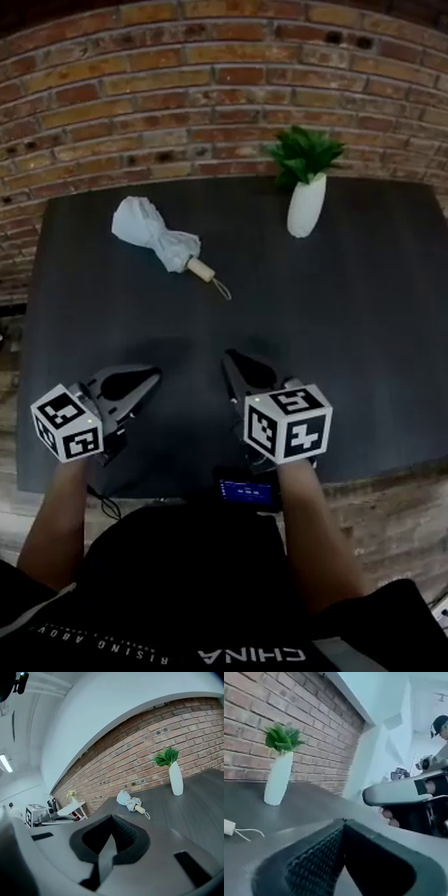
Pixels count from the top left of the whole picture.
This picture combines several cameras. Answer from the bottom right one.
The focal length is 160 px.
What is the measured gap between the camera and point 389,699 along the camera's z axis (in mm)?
1541

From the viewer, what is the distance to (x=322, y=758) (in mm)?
1192

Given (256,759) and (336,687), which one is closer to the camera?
(256,759)

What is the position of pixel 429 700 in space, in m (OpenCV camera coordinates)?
(2.359, -2.004, 3.241)

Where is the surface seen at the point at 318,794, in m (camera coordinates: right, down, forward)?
(-0.096, 0.061, 0.925)

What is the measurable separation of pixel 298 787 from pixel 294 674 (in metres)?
0.615

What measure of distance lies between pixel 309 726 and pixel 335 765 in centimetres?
53.7

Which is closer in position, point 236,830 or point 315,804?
point 236,830

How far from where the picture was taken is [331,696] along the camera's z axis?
3.271 ft

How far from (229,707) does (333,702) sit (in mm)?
738

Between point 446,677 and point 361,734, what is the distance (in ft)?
3.874

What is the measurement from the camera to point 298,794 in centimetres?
80.6

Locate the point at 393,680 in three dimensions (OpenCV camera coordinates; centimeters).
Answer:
(66.4, -117.4, 150.9)

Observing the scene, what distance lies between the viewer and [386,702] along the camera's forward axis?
1.551 meters

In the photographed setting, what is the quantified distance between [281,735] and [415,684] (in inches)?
74.87

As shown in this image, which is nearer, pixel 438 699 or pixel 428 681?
pixel 428 681

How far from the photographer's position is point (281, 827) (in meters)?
0.471

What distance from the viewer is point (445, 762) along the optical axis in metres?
0.189

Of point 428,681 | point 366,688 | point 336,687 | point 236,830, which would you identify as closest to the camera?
point 236,830

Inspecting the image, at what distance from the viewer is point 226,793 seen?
0.515m

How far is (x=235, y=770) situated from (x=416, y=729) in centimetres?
567.7

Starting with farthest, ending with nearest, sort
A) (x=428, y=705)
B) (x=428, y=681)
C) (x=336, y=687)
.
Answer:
(x=428, y=705) → (x=428, y=681) → (x=336, y=687)

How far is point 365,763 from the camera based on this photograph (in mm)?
1691
